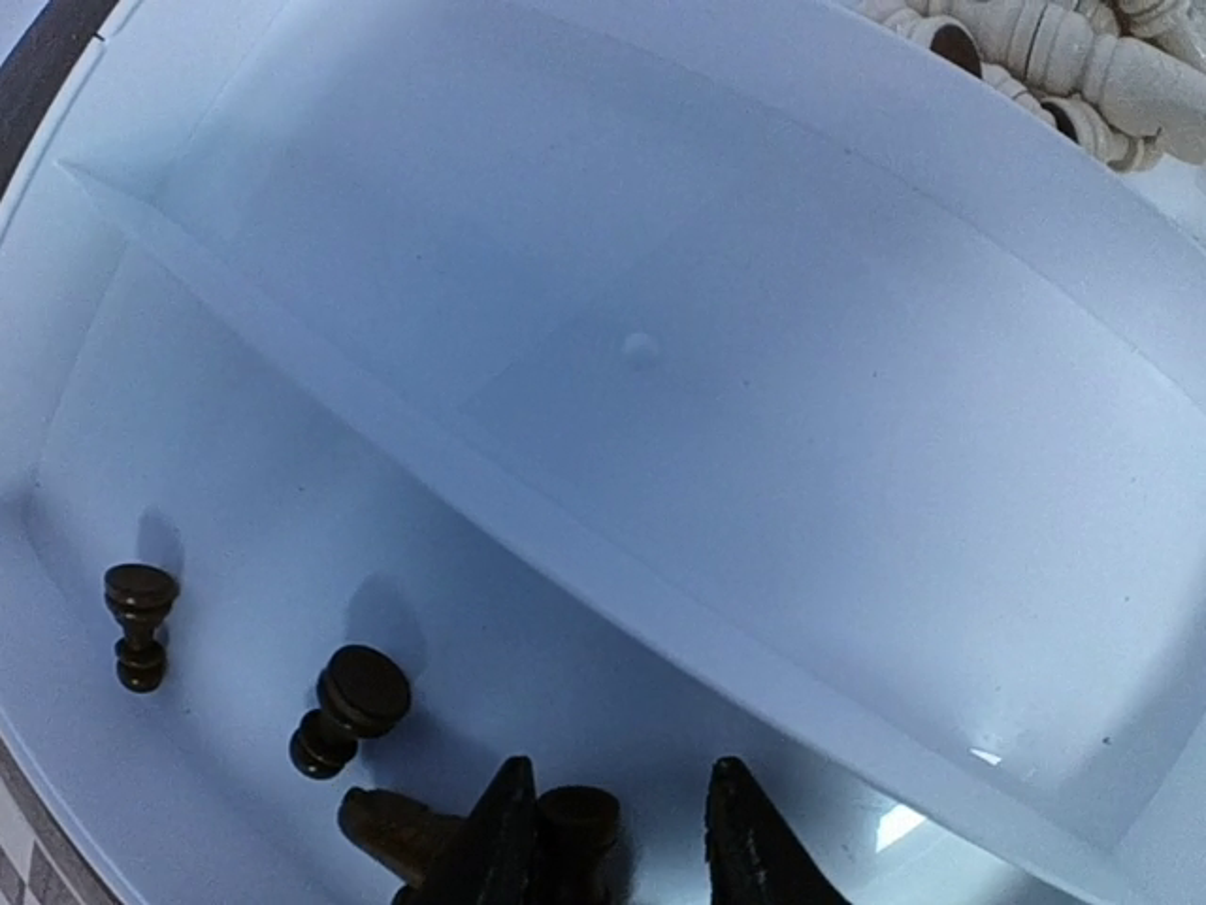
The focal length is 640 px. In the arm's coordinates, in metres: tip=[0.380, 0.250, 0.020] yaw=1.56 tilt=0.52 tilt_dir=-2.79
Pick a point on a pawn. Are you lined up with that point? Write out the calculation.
Pawn: at (362, 683)
Spot straight below the gripper: (626, 779)
Gap right in the picture ~ -0.042 m
Gap up in the picture ~ 0.017 m
Picture right, in the arm's axes = (cos(yaw), sin(yaw)) = (cos(1.56), sin(1.56)) = (0.011, 1.000)
Picture up, in the arm's axes = (-sin(yaw), cos(yaw)) = (-1.000, 0.011)
Move = gap right * picture right + gap up * picture up = -0.042 * (0.011, 1.000) + 0.017 * (-1.000, 0.011) = (-0.017, -0.042) m
Goal = tip + move = (0.380, 0.250) + (-0.017, -0.042) = (0.363, 0.208) m
Length of the move = sqrt((-0.017)**2 + (-0.042)**2) = 0.045 m
Lined up (within 0.02 m)? 0.045 >= 0.02, so no
